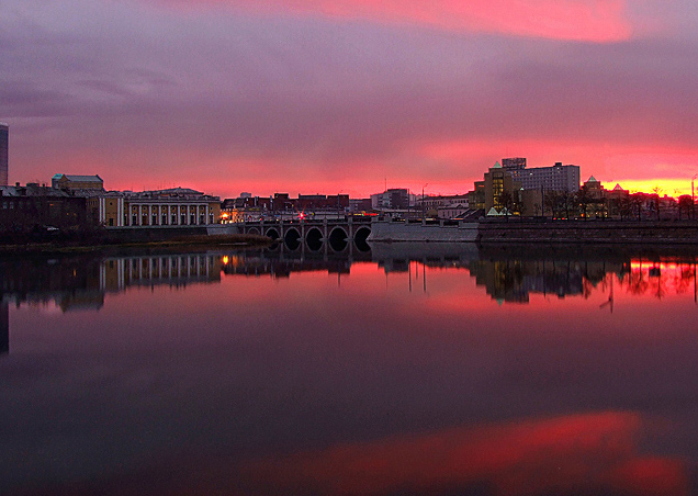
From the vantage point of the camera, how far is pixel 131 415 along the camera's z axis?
10.6 meters

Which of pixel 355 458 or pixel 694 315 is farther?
pixel 694 315

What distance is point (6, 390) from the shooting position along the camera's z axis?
12.4m

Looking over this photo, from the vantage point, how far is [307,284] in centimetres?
3294

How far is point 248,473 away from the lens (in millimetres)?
8113

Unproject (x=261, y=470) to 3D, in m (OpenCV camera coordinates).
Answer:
(-1.13, 2.90, 8.20)

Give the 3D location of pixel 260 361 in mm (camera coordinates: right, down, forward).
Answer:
(-2041, 2630, 14464)

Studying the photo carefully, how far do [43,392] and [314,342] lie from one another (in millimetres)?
6680

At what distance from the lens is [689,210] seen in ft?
255

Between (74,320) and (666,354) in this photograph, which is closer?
(666,354)

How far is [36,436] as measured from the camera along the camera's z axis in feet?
31.8

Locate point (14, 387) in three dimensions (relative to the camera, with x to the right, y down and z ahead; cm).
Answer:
(-660, 276, 1253)

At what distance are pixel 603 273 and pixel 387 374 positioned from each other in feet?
79.9

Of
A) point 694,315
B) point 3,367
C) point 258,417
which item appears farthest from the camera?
point 694,315

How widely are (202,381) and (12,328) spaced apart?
970 centimetres

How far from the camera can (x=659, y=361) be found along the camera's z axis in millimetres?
13742

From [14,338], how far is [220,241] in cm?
5421

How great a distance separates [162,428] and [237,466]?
2120 millimetres

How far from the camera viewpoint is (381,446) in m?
8.95

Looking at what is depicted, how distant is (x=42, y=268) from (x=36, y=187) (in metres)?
42.7

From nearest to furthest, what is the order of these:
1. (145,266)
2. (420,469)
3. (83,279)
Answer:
(420,469) < (83,279) < (145,266)

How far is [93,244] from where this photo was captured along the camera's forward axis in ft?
210
